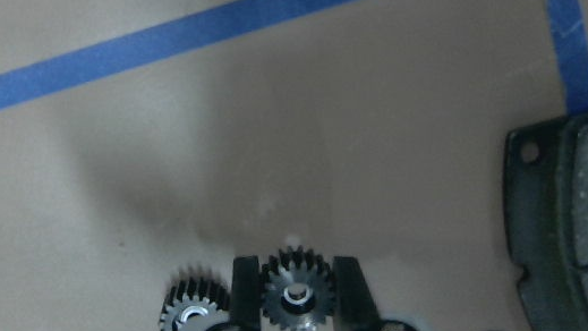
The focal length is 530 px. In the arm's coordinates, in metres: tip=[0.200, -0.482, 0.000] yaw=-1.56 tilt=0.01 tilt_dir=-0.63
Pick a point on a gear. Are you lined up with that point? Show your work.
Gear: at (298, 304)
Where the gripper would land: (295, 290)
Gap right in the image ≈ 0.000 m
Gap up in the image ≈ 0.001 m
Image right, in the arm's axes = (cos(yaw), sin(yaw)) = (cos(-1.56), sin(-1.56)) = (0.011, -1.000)
Image up, in the arm's axes = (-sin(yaw), cos(yaw)) = (1.000, 0.011)
Move = gap right × image right + gap up × image up = 0.000 × (0.011, -1.000) + 0.001 × (1.000, 0.011) = (0.001, 0.000) m
New position = tip + move = (0.200, -0.482) + (0.001, 0.000) = (0.201, -0.482) m
Length of the move = √(0.001² + 0.000²) = 0.001 m
Lined up (within 0.02 m)? 0.001 < 0.02, so yes
